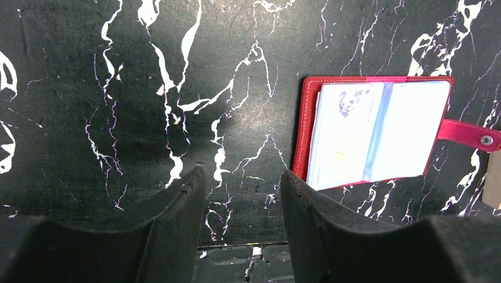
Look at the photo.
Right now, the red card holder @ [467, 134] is 24.1 cm from the gripper tips.
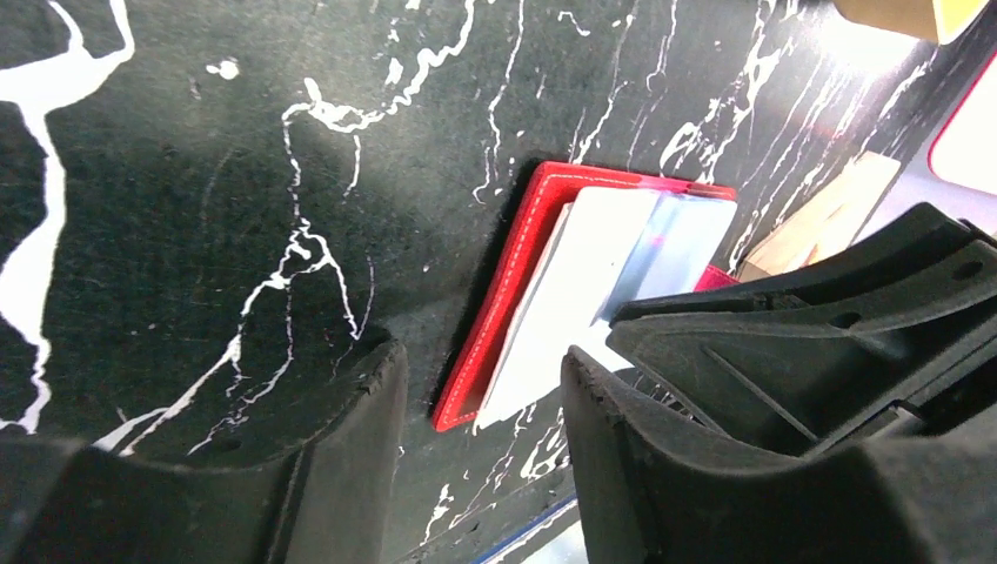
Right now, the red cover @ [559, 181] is 5.4 cm from the gripper tips.
